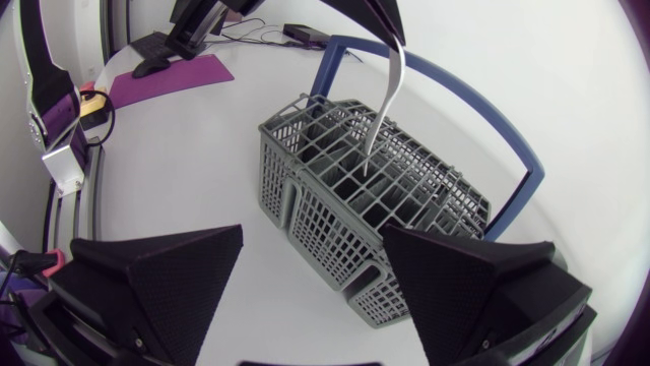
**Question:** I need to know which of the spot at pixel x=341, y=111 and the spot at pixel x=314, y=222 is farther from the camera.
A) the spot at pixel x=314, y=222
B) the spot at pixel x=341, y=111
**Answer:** B

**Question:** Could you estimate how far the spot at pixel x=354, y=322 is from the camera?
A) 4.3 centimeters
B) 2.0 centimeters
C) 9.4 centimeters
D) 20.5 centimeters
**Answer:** D

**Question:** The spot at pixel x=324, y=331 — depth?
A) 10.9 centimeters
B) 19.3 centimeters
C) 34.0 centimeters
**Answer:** B

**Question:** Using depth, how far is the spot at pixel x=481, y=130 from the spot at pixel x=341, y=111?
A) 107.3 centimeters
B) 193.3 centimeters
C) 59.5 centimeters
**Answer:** C

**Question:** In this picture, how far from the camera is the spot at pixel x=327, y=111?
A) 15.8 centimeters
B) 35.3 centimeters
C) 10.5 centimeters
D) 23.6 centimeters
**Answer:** D

